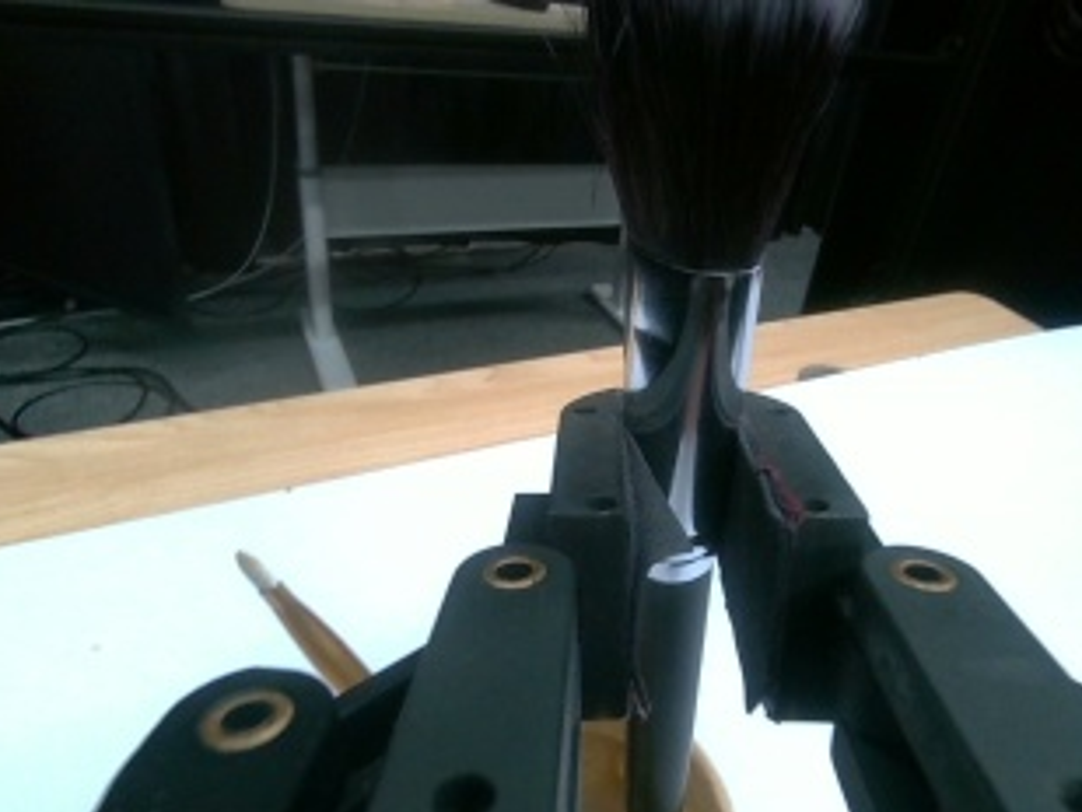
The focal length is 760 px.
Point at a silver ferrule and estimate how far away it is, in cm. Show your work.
Location: (688, 306)
Edge pixels: (627, 389), (739, 404)
Size in pixels = sqrt((739 - 627)^2 + (404 - 389)^2) = 113 px
Actual size: about 1.3 cm
Depth = focal length * actual size / size in pixels = 760 * 1.3 / 113 = 8.7 cm
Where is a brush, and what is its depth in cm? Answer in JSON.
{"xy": [716, 68], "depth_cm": 6.6}
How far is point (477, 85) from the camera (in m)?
1.534
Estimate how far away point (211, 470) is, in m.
0.355
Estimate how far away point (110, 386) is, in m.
1.450
